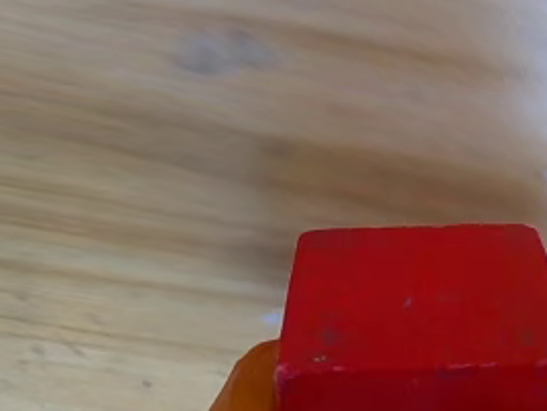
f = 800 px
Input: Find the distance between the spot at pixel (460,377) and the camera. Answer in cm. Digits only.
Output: 10.0
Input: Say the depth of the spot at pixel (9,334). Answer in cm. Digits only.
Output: 17.5
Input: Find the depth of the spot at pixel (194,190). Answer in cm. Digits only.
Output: 15.5
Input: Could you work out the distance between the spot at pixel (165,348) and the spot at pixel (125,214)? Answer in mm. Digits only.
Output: 32
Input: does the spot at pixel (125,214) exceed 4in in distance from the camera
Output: yes
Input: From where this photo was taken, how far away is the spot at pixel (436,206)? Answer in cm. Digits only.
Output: 15.1
